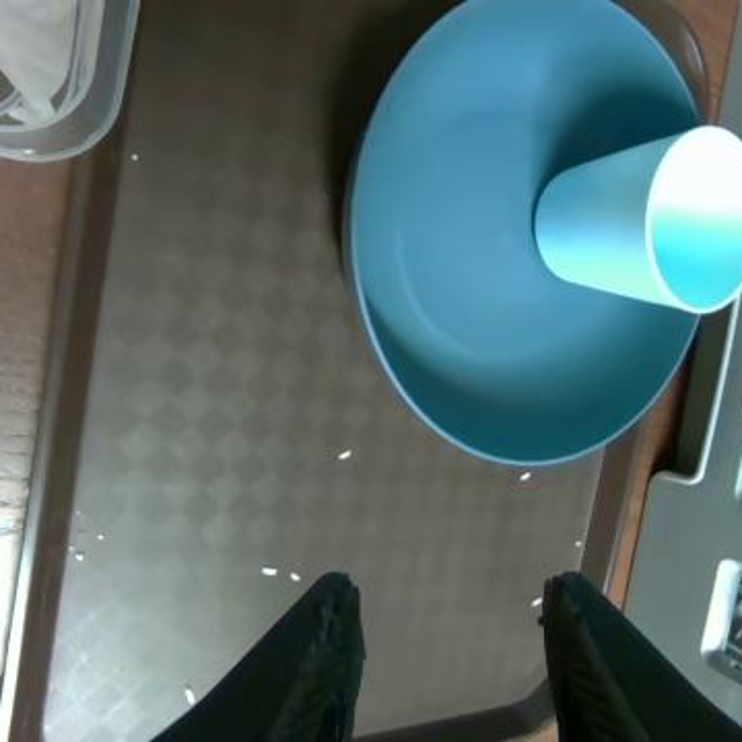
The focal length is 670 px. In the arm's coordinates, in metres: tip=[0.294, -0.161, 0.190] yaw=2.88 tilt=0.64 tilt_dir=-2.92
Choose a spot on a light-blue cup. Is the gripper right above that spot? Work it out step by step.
Light-blue cup: pixel (613, 219)
Spot straight below the gripper: (162, 382)
Error right in the picture ≈ 0.164 m
Error up in the picture ≈ 0.065 m
Picture right, in the arm's axes = (cos(yaw), sin(yaw)) = (cos(2.88), sin(2.88)) = (-0.966, 0.259)
Picture up, in the arm's axes = (-sin(yaw), cos(yaw)) = (-0.259, -0.966)
Move = error right × picture right + error up × picture up = 0.164 × (-0.966, 0.259) + 0.065 × (-0.259, -0.966) = (-0.175, -0.020) m
New position = tip + move = (0.294, -0.161) + (-0.175, -0.020) = (0.119, -0.181) m
Distance to move = √((-0.175)² + (-0.020)²) = 0.176 m
Lined up (within 0.02 m)? 0.176 ≥ 0.02, so no
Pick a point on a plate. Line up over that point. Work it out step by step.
Plate: pixel (530, 361)
Spot straight below the gripper: (162, 382)
Error right in the picture ≈ 0.175 m
Error up in the picture ≈ -0.005 m, ignoring height (the point only appears above the landing spot because of the viewpoint)
Picture right, in the arm's axes = (cos(yaw), sin(yaw)) = (cos(2.88), sin(2.88)) = (-0.966, 0.259)
Picture up, in the arm's axes = (-sin(yaw), cos(yaw)) = (-0.259, -0.966)
Move = error right × picture right + error up × picture up = 0.175 × (-0.966, 0.259) + (-0.005) × (-0.259, -0.966) = (-0.168, 0.050) m
New position = tip + move = (0.294, -0.161) + (-0.168, 0.050) = (0.126, -0.111) m
Distance to move = √((-0.168)² + 0.050²) = 0.175 m
Lined up to begin with (within 0.02 m)? 0.175 ≥ 0.02, so no
